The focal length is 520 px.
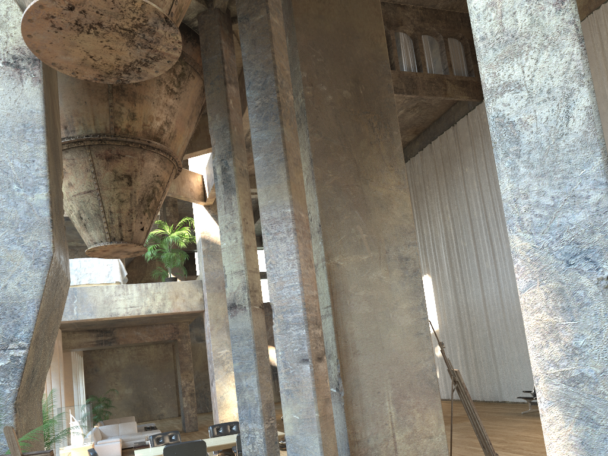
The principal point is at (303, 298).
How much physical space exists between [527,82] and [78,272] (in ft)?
38.5

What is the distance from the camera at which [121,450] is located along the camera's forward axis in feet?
45.6

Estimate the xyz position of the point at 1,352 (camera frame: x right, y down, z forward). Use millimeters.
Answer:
(-2313, 411, 3989)

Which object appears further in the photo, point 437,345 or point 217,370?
point 437,345

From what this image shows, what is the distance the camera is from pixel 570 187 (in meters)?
1.66

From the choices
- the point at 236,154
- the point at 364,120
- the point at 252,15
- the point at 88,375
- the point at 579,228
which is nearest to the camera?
the point at 579,228

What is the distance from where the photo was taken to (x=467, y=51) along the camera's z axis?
15.5 meters

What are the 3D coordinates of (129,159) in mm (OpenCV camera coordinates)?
(-2264, -1801, 6755)

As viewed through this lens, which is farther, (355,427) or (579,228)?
(355,427)

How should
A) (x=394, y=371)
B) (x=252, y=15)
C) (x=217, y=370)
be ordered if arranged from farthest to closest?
(x=217, y=370), (x=394, y=371), (x=252, y=15)

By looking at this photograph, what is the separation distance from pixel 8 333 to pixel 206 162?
8.87 m

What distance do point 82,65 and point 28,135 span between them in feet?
5.23

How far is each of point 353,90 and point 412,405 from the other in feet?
11.2

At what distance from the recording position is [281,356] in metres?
4.31

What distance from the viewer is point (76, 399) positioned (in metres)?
20.8

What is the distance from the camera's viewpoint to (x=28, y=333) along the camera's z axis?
4068 millimetres

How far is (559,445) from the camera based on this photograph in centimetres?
163

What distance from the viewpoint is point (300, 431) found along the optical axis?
165 inches

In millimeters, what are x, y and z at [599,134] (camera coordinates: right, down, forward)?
(931, -517, 1644)

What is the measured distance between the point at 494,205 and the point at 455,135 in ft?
9.37

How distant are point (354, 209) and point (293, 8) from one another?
2282 millimetres

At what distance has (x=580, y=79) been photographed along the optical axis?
65.8 inches

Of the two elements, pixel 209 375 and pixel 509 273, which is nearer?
pixel 209 375
